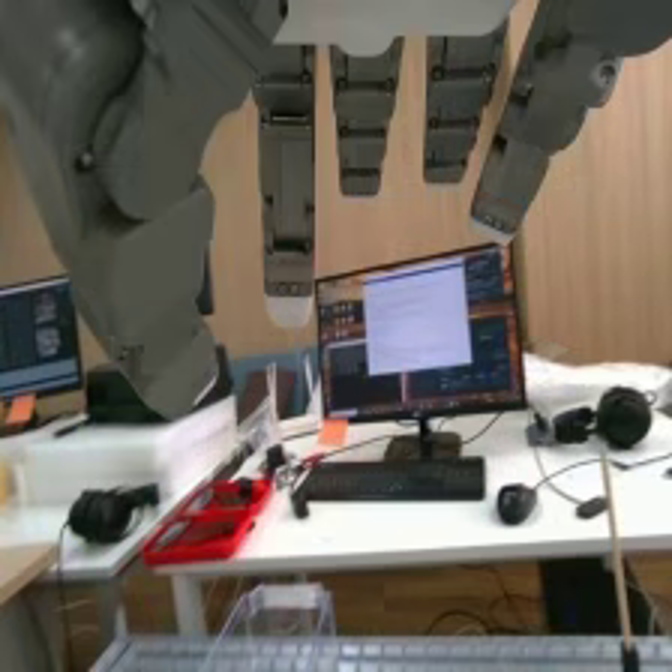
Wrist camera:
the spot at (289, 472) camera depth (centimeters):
112
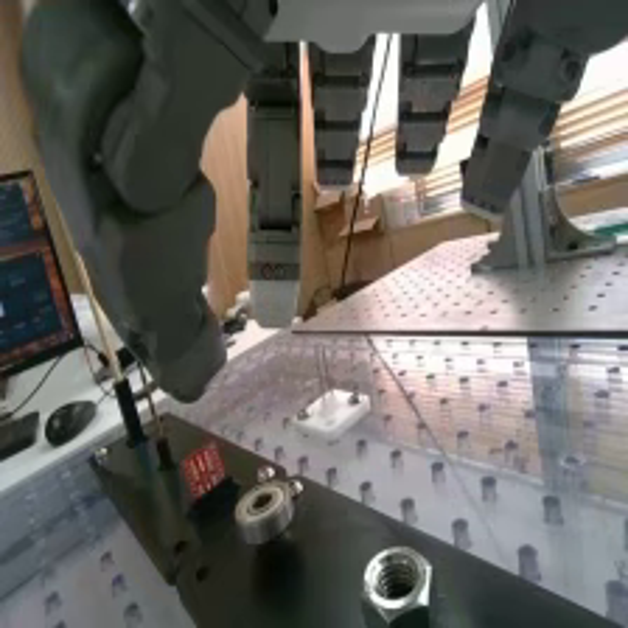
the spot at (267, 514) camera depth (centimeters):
15
